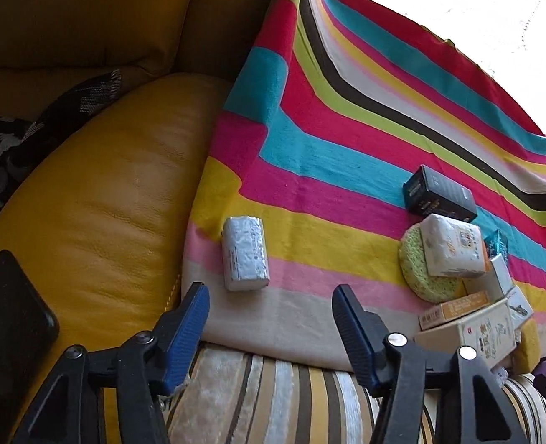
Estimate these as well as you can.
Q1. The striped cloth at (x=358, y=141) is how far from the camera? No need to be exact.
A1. 29 centimeters

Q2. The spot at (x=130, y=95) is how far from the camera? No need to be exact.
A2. 22 centimeters

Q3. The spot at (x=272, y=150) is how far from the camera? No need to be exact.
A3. 23 centimeters

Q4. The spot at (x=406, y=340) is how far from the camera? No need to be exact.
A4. 7 centimeters

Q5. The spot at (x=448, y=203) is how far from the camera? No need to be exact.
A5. 22 centimeters

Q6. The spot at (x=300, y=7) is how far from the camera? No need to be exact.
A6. 22 centimeters

